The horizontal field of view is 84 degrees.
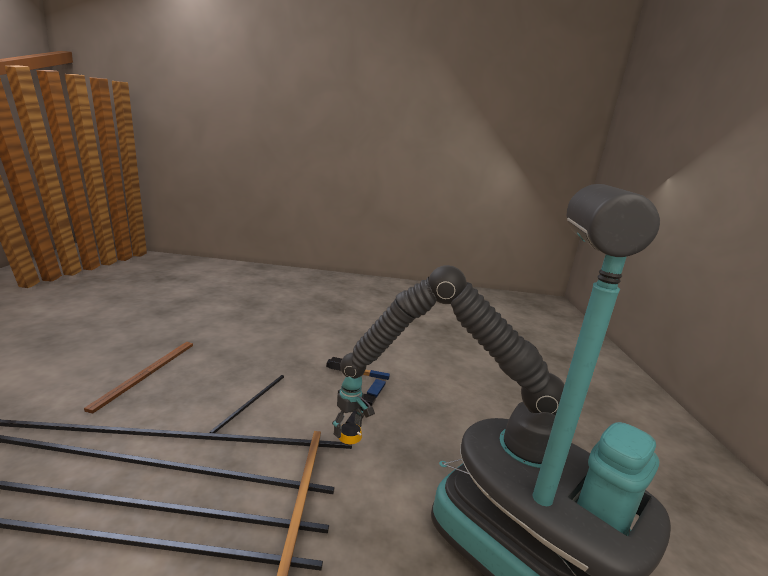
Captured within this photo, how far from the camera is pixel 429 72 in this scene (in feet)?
10.393

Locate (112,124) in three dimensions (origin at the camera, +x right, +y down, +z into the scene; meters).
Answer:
(-1.920, -1.156, 3.028)

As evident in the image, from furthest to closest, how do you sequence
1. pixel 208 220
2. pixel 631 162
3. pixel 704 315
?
pixel 208 220 > pixel 631 162 > pixel 704 315

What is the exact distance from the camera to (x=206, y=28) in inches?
121.92

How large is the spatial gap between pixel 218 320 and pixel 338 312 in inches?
29.65

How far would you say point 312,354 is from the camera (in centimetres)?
230.7

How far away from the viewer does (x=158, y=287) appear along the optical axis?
293.8cm

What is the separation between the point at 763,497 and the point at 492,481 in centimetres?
132.3

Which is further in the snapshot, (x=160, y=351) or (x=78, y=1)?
(x=78, y=1)

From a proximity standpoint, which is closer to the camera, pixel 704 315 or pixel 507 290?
pixel 704 315

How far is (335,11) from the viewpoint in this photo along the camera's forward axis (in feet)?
9.998

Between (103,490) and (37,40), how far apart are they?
333.9 centimetres

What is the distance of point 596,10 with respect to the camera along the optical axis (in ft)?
9.902

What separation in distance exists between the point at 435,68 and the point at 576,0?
1.058 metres

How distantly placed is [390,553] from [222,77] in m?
3.291

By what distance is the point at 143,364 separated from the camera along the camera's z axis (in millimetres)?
2041

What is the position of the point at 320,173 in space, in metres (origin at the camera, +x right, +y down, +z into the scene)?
(-0.508, -0.915, 3.424)

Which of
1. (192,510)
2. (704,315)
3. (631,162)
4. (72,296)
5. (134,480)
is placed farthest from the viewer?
(631,162)

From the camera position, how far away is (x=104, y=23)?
3.097 metres

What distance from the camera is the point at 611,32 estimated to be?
3.062m

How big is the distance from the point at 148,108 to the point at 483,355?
307.4 cm

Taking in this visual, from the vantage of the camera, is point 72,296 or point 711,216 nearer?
point 711,216

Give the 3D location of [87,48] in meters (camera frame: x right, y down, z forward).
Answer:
(-2.183, -1.763, 3.153)
